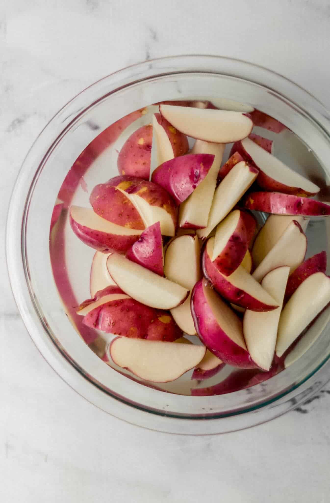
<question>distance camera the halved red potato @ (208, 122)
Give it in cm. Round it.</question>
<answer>Around 38 centimeters.</answer>
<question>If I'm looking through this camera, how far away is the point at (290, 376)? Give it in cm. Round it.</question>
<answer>Roughly 41 centimeters.</answer>
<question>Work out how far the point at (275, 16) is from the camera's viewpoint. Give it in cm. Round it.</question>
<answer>The point at (275, 16) sits about 43 centimeters away.</answer>
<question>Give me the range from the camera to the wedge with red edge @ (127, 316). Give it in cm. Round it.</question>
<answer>It's 38 centimeters away.</answer>
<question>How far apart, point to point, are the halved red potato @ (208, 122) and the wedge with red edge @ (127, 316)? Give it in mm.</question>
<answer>Estimated: 137 millimeters.</answer>
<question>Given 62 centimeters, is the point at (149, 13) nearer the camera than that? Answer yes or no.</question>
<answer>yes</answer>
